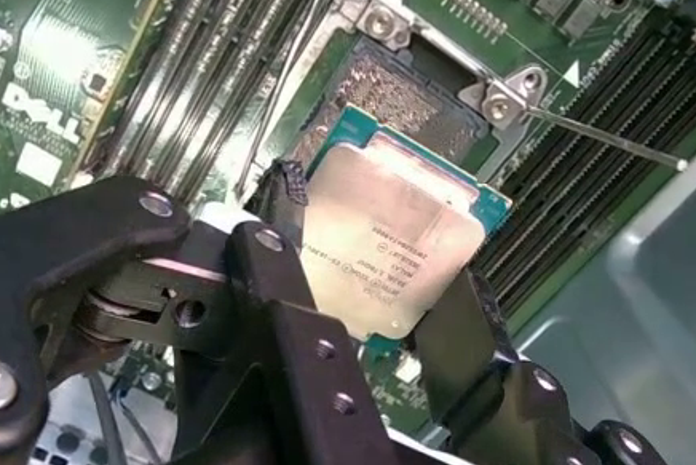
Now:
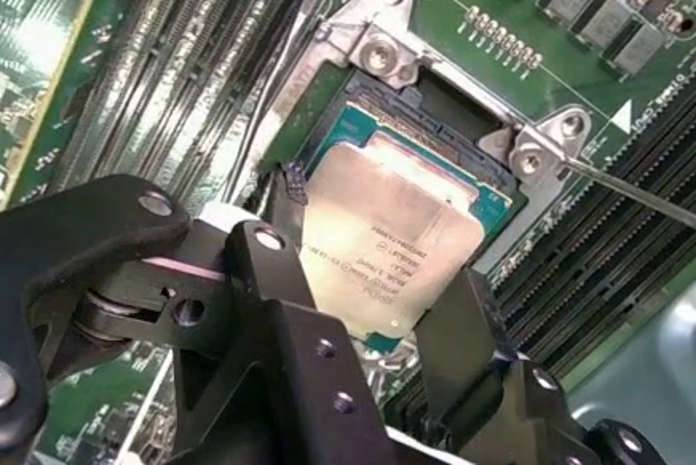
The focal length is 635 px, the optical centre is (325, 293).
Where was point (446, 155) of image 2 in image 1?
[432, 104]
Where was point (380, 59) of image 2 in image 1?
[381, 26]
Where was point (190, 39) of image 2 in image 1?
[232, 10]
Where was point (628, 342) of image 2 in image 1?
[585, 266]
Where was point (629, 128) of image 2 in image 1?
[578, 83]
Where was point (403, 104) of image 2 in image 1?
[398, 63]
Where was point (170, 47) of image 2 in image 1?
[216, 16]
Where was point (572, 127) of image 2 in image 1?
[532, 82]
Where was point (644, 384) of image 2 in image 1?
[595, 296]
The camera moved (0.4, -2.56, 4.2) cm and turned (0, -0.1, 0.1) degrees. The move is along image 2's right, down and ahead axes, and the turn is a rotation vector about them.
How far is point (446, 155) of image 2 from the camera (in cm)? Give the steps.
Same point in image 1: (432, 104)
Lens distortion: small
Corrected for the turn = (432, 104) rotated by (0, 0.1, -0.1) degrees = (433, 104)
Disparity in y = 104 − 155 = -51 px
Pixels from centre = 104 − 293 = -189 px
Depth = (focal length × move down − pixels from centre × move ahead) / disparity = (635 × (-2.56) − (-189) × 4.2) / (-51) = (-1625.6 − (-793.8)) / (-51) = -831.8 / (-51) = 16.3 cm
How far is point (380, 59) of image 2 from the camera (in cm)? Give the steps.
Same point in image 1: (381, 26)
Lens distortion: small
Corrected for the turn = (381, 26) rotated by (0, 0.1, -0.1) degrees = (382, 26)
Disparity in y = 26 − 59 = -33 px
Pixels from centre = 26 − 293 = -267 px
Depth = (focal length × move down − pixels from centre × move ahead) / disparity = (635 × (-2.56) − (-267) × 4.2) / (-33) = (-1625.6 − (-1121.4)) / (-33) = -504.2 / (-33) = 15.3 cm
